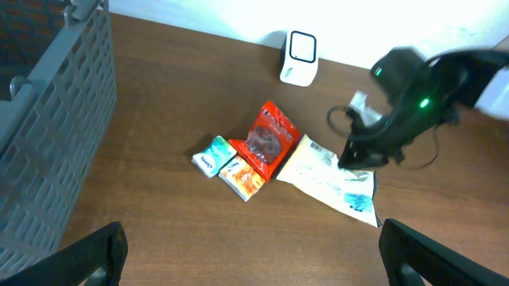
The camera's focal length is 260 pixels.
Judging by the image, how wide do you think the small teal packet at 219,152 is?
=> 1.9 inches.
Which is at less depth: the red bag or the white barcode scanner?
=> The red bag.
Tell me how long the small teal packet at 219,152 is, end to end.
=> 3.0 inches.
